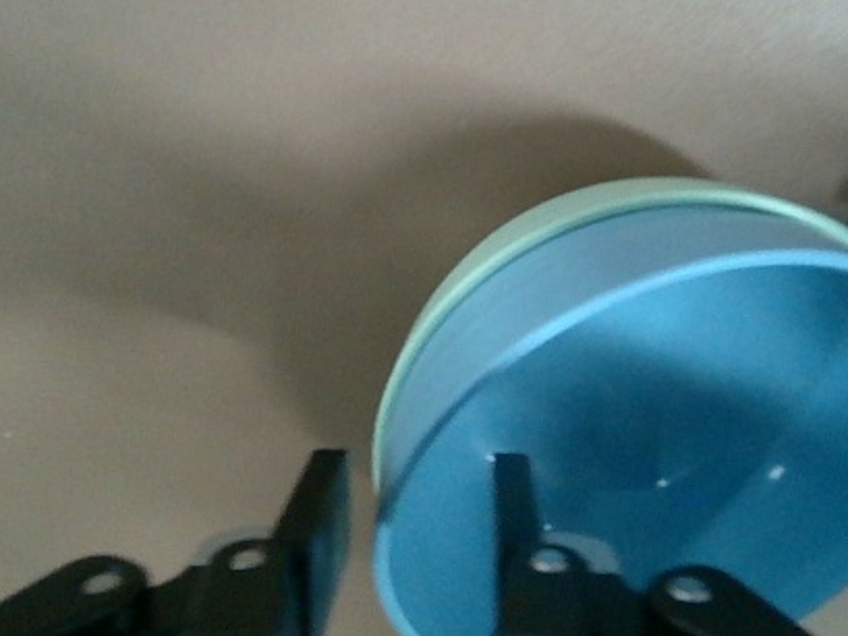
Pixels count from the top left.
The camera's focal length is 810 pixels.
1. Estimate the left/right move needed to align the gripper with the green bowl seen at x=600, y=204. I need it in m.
About 0.038 m right, I think.
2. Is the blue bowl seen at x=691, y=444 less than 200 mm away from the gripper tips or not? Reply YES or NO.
YES
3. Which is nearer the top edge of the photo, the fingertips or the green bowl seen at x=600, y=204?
The green bowl seen at x=600, y=204 is nearer the top of the photo than the fingertips.
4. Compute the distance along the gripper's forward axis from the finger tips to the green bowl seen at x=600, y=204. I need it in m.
Something like 0.009 m.
